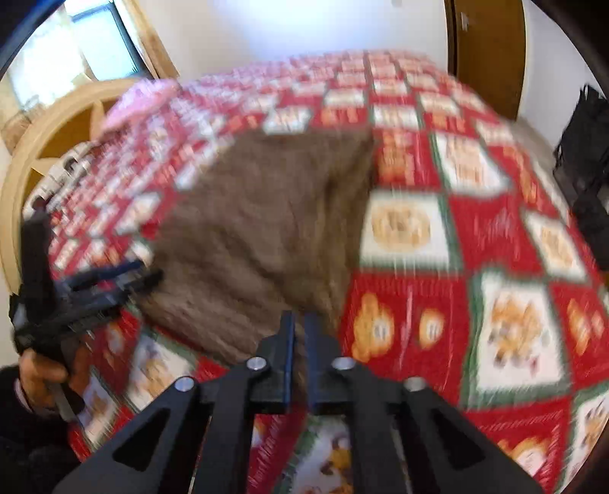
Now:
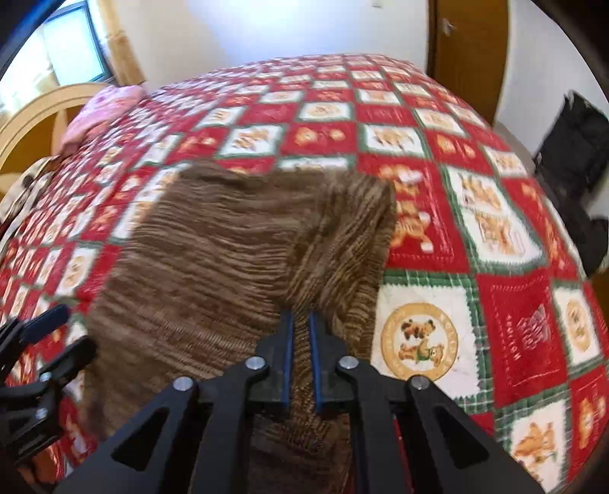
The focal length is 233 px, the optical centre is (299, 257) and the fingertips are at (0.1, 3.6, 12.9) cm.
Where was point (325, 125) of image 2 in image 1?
[344, 108]
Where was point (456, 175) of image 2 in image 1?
[443, 139]
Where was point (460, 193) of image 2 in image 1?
[443, 150]
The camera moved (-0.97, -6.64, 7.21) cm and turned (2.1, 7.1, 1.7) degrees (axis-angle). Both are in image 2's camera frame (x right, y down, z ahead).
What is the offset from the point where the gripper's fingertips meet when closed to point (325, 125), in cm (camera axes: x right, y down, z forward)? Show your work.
Same point in image 1: (344, 108)
Lens distortion: too large to triangulate
Depth by eye ≈ 27.6 cm
Right of the camera ≈ 3.5 cm
Down from the camera ≈ -17.7 cm
From the fingertips = (right, down, depth) - fingertips = (3.5, -17.7, 27.6) - (0.1, 3.6, 12.9) = (3.4, -21.3, 14.7) cm
Between the fingers? no
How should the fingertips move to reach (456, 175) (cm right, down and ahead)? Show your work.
Same point in image 1: (443, 139)
Lens distortion: too large to triangulate
Depth by eye ≈ 19.6 cm
Right of the camera ≈ 16.9 cm
Down from the camera ≈ -8.8 cm
From the fingertips = (right, down, depth) - fingertips = (16.9, -8.8, 19.6) - (0.1, 3.6, 12.9) = (16.8, -12.4, 6.7) cm
Between the fingers? no
